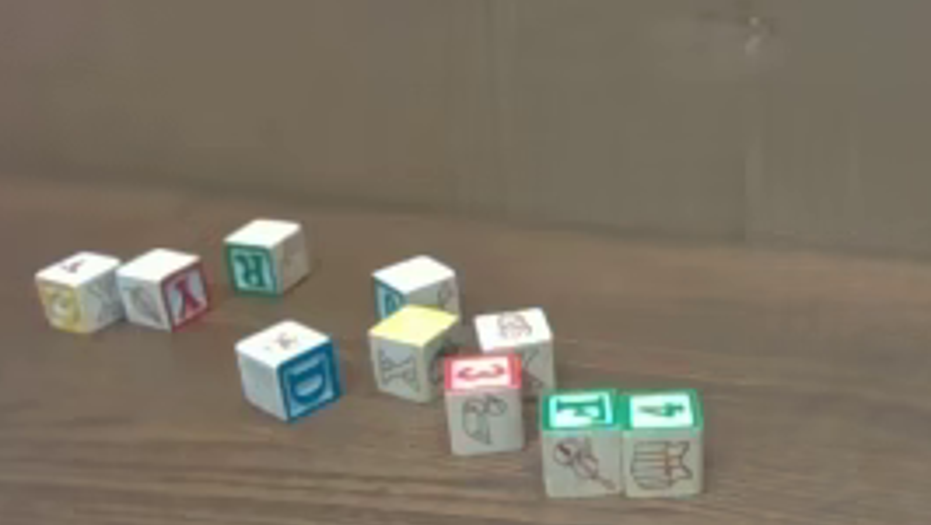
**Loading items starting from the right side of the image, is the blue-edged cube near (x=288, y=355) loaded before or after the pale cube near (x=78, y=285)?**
before

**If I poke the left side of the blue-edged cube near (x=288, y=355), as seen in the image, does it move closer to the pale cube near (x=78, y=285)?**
no

